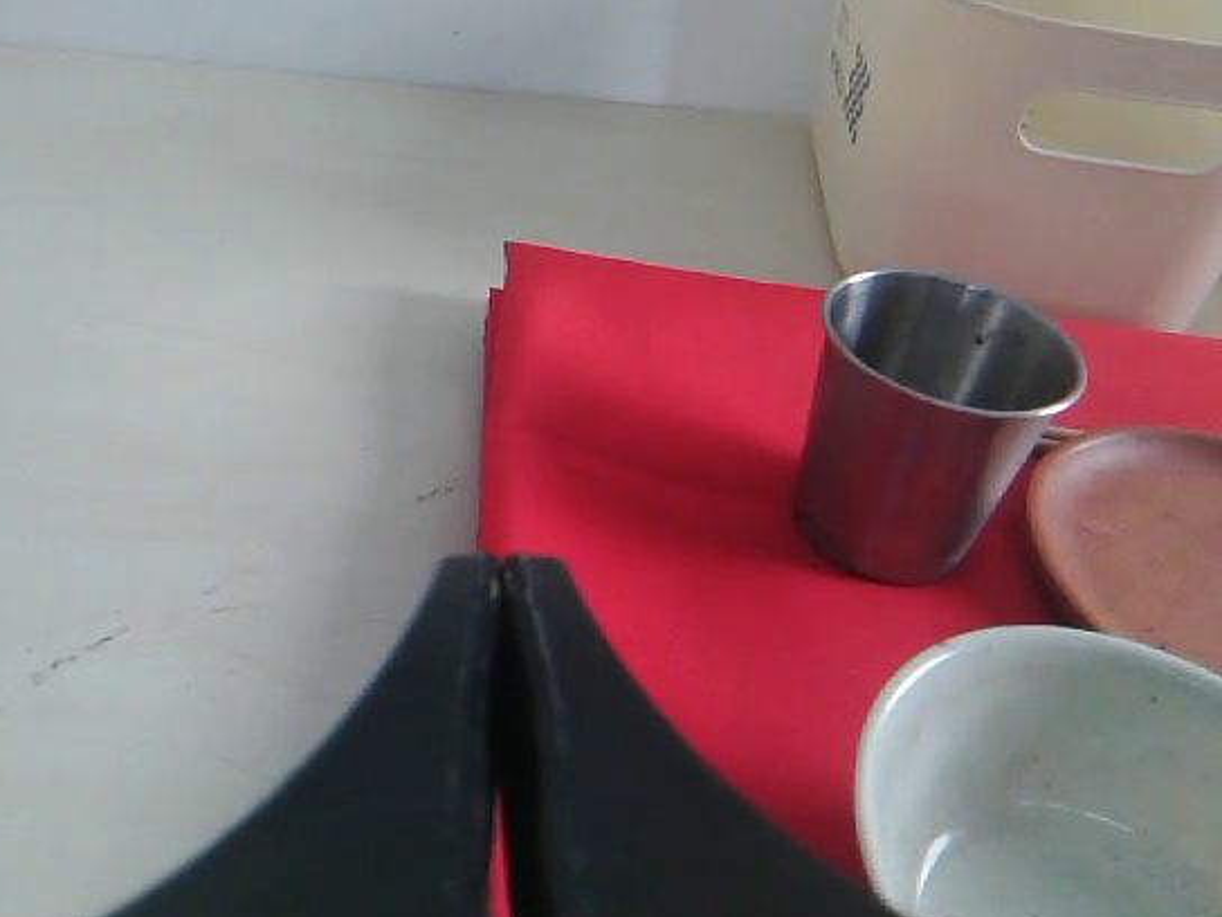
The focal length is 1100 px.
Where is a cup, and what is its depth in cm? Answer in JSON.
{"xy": [928, 425], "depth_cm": 31.6}
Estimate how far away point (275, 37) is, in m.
0.657
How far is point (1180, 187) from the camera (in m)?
0.432
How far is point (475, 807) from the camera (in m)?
0.072
